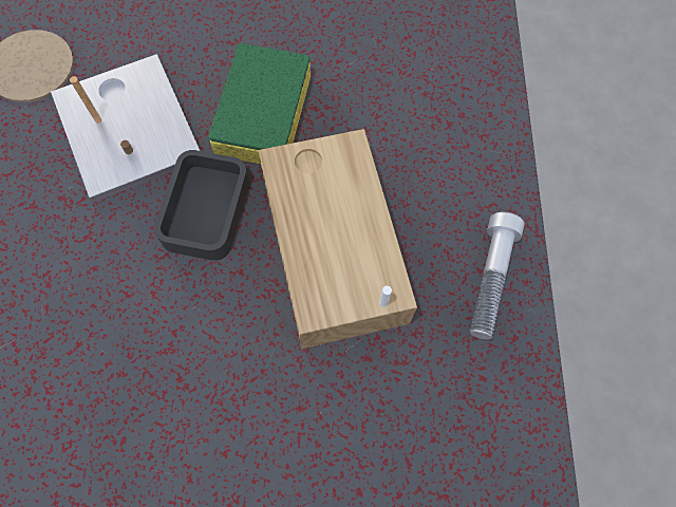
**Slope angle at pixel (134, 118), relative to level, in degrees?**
0°

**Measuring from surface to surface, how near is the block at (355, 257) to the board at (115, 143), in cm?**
6.2 cm

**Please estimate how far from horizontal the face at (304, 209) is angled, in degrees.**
0°

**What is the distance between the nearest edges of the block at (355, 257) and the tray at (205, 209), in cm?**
1.4 cm

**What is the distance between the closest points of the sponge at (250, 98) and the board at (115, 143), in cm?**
1.1 cm

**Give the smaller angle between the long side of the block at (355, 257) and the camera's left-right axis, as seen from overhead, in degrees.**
76°

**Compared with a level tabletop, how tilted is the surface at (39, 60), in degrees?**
0°

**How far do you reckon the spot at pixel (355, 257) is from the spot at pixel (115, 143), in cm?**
26.7 cm

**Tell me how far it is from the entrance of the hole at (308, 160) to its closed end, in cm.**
0.4 cm

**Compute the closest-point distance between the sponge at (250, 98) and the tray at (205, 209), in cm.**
1.0 cm

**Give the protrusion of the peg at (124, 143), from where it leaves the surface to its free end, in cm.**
1.2 cm

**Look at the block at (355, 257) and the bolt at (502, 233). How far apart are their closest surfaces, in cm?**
5.1 cm

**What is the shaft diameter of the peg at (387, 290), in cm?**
0.7 cm

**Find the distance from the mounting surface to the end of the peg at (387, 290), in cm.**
3.3 cm

